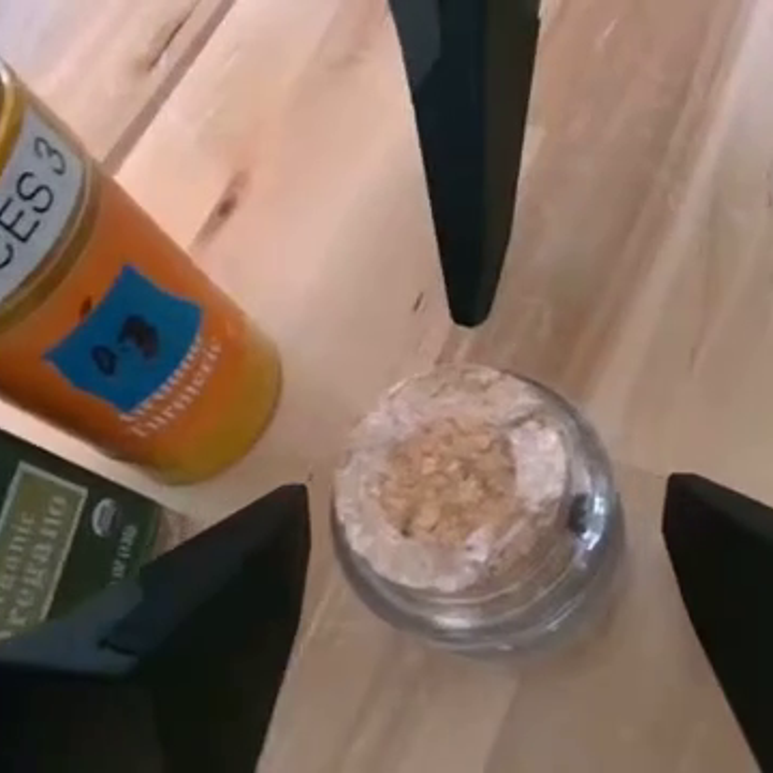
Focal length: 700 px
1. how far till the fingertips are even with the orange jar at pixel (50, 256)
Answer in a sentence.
Looking down the gripper's axis, the fingertips are behind the orange jar at pixel (50, 256) by 1.3 cm.
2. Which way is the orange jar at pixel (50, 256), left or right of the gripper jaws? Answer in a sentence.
The orange jar at pixel (50, 256) lies to the gripper's left.
